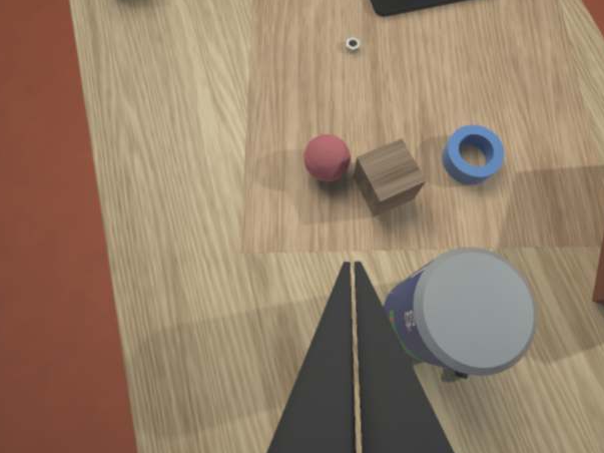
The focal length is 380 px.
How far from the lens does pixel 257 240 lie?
33.0 cm

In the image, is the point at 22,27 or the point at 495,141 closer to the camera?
the point at 495,141

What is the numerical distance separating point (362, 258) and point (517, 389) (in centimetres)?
16.1

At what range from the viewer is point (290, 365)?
302mm

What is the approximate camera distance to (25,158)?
1108 mm

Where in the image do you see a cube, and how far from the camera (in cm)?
[388,176], 29.5 cm

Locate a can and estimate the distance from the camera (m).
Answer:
(465, 313), 0.187 m

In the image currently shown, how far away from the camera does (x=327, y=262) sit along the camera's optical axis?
0.322 metres

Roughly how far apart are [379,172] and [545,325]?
0.188m

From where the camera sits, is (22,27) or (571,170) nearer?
(571,170)

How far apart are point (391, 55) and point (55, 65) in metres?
1.168

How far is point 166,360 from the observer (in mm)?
309

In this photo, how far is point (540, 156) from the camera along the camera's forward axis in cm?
33.6

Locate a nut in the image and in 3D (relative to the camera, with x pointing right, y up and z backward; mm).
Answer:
(353, 42), at (52, 184, -377)

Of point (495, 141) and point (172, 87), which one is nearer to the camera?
point (495, 141)

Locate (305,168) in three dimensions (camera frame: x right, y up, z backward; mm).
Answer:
(4, 52, -346)

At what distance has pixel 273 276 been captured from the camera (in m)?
0.321

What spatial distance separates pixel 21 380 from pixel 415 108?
41.45 inches

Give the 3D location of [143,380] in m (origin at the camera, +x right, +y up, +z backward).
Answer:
(-0.117, -0.115, -0.306)

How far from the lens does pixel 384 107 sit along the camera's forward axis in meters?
0.359

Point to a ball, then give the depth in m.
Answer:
(327, 157), 0.306 m
